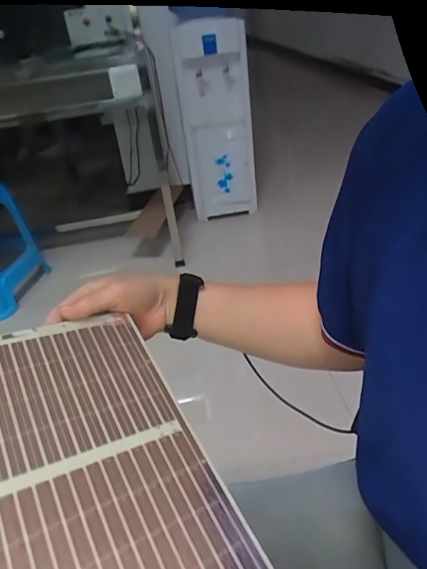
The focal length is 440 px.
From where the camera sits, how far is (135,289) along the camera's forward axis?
42.5 cm

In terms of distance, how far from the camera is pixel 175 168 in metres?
1.90

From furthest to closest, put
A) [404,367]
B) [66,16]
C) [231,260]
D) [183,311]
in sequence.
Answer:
[231,260] → [66,16] → [183,311] → [404,367]

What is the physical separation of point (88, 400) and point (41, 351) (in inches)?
2.39

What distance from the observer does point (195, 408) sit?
77.87 inches

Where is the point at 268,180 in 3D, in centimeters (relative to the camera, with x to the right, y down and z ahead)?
(23.6, -44.5, 190.1)

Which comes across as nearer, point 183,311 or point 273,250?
point 183,311

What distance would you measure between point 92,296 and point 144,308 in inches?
2.18

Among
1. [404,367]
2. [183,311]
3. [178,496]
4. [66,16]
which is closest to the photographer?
[404,367]

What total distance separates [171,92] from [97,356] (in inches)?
60.28

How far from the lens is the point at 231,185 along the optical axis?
72.24 inches

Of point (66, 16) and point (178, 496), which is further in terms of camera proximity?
point (66, 16)

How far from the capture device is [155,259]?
175.8cm

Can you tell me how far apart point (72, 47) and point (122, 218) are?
62.1 cm

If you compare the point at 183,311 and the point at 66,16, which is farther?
the point at 66,16

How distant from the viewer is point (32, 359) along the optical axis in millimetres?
357

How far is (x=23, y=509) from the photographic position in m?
0.28

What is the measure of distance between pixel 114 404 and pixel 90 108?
1347 mm

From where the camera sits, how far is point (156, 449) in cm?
32.9

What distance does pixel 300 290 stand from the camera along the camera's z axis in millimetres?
464

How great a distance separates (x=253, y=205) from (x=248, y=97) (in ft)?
1.39

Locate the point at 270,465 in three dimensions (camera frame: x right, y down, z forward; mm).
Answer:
(127, 402, 983)

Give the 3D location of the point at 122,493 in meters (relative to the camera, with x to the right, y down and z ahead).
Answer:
(-0.061, 0.140, 0.295)
